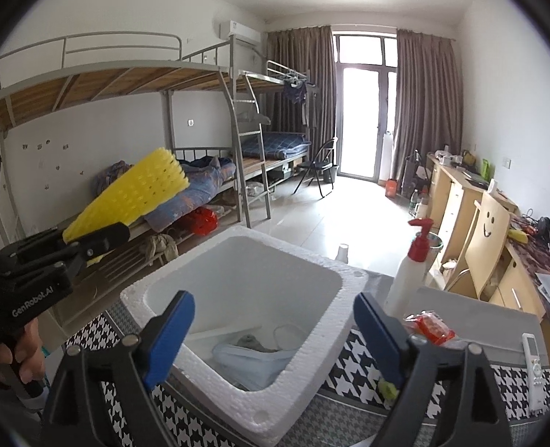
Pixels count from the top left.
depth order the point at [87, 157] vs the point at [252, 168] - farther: the point at [252, 168]
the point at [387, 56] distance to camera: 2.52 m
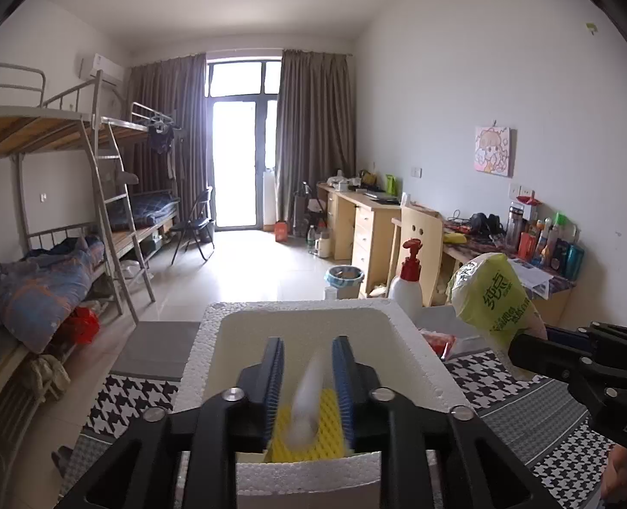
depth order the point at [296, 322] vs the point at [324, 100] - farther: the point at [324, 100]
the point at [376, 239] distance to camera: 1.83 m
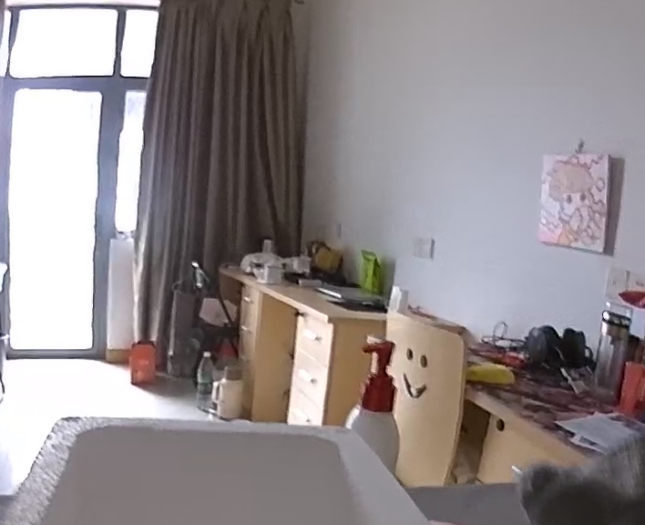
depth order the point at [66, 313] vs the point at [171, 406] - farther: the point at [66, 313]
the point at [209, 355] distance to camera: 3.03 m
